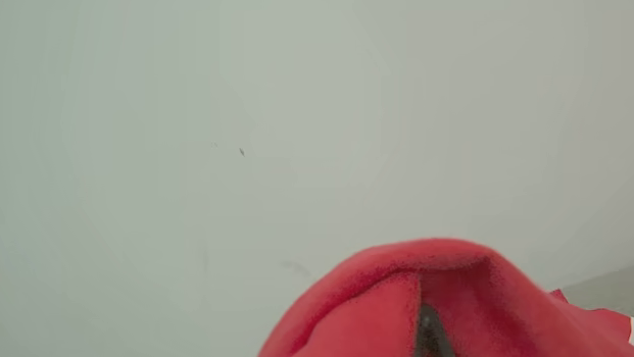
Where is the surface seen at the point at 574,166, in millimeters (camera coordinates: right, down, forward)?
(356, -22, 670)

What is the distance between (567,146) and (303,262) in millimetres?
396

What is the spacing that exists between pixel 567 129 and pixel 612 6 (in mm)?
164

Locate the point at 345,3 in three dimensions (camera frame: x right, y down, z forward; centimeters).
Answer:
(3.6, -20.5, 65.2)

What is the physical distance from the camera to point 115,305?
2.159 feet

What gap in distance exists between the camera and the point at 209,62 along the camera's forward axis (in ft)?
2.13

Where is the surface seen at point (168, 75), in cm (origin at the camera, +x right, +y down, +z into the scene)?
(-16.8, -11.3, 65.0)

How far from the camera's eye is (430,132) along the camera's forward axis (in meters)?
0.66

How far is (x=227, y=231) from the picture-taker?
66.1 centimetres

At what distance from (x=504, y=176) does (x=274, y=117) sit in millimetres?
312

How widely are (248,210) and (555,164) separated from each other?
0.42m

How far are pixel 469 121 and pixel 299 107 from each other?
21.9cm

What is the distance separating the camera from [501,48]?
659 mm

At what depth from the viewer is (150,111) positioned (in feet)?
2.13

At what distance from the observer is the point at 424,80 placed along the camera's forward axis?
66.0 centimetres

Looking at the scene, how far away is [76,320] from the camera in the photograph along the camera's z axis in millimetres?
656

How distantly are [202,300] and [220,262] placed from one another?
0.06m

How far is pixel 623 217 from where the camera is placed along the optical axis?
2.221 feet
